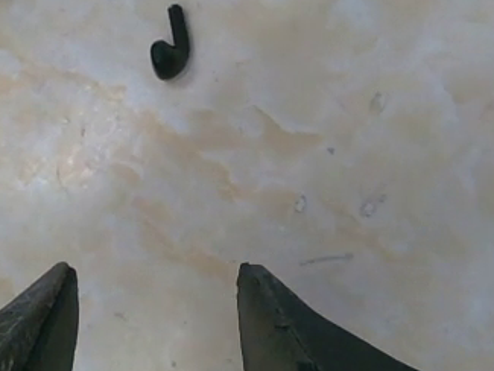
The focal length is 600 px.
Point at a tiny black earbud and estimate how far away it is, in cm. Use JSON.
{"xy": [167, 57], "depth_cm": 23.5}
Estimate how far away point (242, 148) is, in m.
0.229
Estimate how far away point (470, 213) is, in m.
0.205
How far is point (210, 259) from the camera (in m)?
0.225
